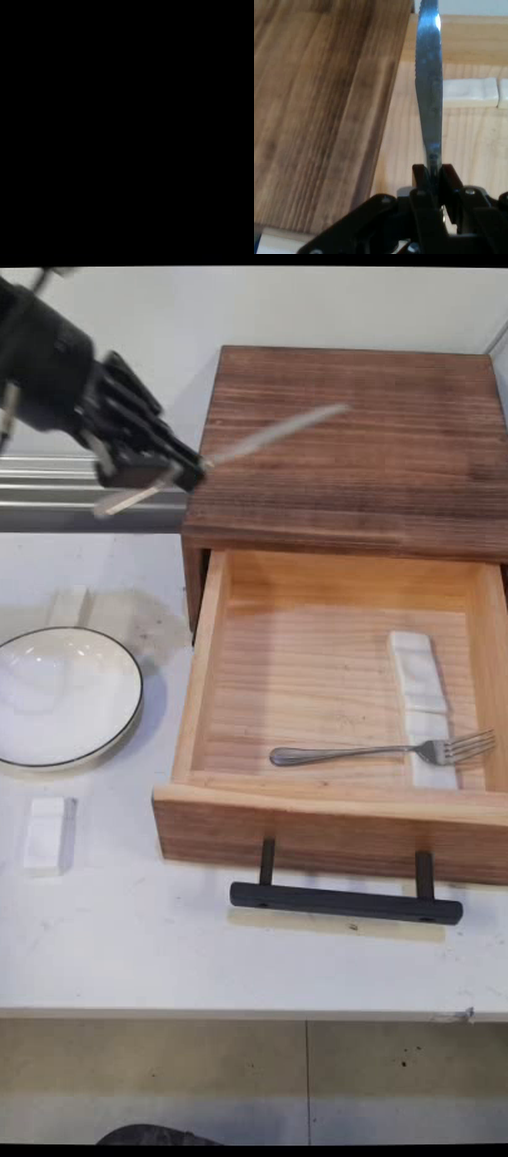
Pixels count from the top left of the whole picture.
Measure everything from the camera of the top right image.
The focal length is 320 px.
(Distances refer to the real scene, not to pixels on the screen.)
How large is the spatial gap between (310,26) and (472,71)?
25.5cm

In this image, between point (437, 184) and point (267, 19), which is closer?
point (437, 184)

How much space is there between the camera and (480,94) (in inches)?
18.25

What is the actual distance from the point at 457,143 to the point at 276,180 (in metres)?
0.248

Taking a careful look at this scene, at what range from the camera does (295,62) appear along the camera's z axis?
16.78 inches

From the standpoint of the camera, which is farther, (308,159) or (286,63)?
(286,63)

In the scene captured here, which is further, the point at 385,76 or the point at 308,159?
the point at 385,76

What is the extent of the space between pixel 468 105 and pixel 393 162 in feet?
0.452

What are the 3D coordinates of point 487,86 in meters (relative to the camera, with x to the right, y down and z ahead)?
(0.155, -0.060, 0.470)

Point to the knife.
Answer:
(429, 95)

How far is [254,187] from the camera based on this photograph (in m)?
0.351

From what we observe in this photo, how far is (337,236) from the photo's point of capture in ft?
0.355

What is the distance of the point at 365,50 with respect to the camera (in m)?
0.419

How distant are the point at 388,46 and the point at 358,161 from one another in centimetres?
16.4

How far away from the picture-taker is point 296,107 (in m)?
0.391

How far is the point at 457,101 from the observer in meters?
0.468

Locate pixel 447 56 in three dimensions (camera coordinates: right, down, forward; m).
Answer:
(0.105, -0.111, 0.507)

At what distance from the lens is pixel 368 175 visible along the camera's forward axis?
33.6 cm
